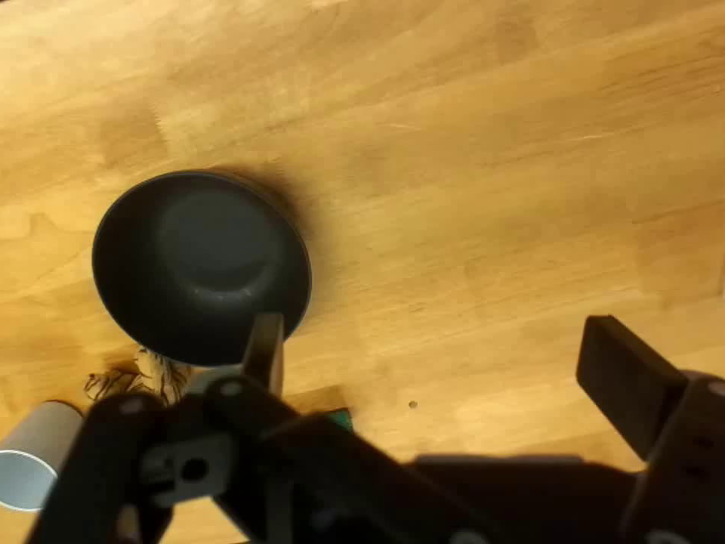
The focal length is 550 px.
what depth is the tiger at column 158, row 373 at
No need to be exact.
475 millimeters
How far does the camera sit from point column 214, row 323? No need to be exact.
492 millimeters
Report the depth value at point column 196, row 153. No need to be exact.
449 millimeters
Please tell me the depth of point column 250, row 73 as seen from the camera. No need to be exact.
424 millimeters
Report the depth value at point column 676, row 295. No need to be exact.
520 millimeters
